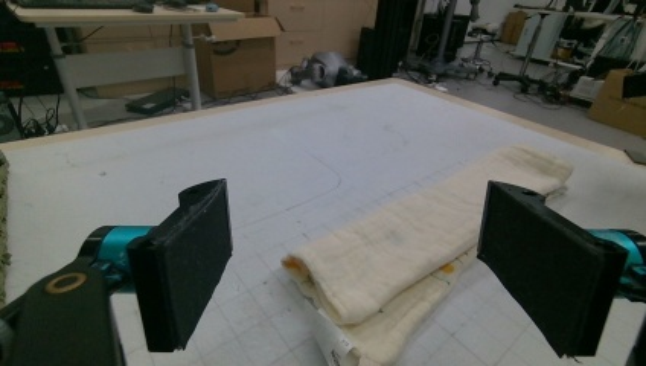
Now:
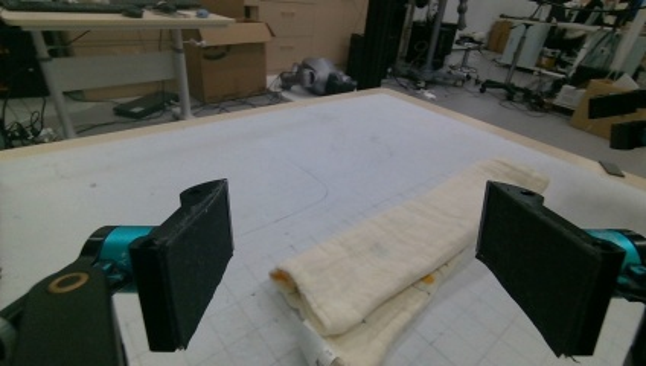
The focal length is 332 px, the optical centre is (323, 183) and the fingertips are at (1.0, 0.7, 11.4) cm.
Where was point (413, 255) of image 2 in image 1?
[431, 243]
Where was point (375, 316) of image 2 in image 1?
[393, 306]
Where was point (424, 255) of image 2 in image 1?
[443, 243]
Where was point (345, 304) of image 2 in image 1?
[361, 293]
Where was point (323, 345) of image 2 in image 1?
[339, 334]
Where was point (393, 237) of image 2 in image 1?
[410, 225]
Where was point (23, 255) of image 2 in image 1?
[33, 242]
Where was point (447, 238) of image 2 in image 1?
[466, 226]
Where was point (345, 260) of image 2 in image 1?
[360, 247]
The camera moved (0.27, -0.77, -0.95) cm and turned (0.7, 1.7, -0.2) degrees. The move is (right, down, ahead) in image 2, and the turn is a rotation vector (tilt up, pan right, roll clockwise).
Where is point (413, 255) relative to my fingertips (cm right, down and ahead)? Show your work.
In image 1: (431, 243)
Lens distortion: small
With the camera's turn undone = (431, 243) rotated by (-0.7, -1.7, 0.2) degrees = (420, 247)
Shift in y = 247 - 255 = -8 px, too small to triangulate
Depth by eye ≈ 23.7 cm
Right of the camera = (x - centre x) × depth / focal length = (413 - 323) × 23.7 / 332 = 6.4 cm
Down from the camera = (y - centre y) × depth / focal length = (255 - 183) × 23.7 / 332 = 5.1 cm
From the fingertips = (right, down, depth) - fingertips = (6.4, 5.1, 23.7) - (1.0, 0.7, 11.4) = (5.4, 4.4, 12.3) cm
Would the fingertips close on that exact spot? no
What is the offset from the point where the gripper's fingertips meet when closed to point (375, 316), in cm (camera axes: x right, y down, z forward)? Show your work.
In image 1: (393, 306)
Lens distortion: small
With the camera's turn undone = (393, 306) rotated by (-0.7, -1.7, 0.2) degrees = (383, 310)
Shift in x = 383 - 375 = 8 px, too small to triangulate
Depth by eye ≈ 20.6 cm
Right of the camera = (x - centre x) × depth / focal length = (375 - 323) × 20.6 / 332 = 3.2 cm
Down from the camera = (y - centre y) × depth / focal length = (316 - 183) × 20.6 / 332 = 8.3 cm
From the fingertips = (right, down, depth) - fingertips = (3.2, 8.3, 20.6) - (1.0, 0.7, 11.4) = (2.2, 7.6, 9.2) cm
Would the fingertips close on that exact spot? no
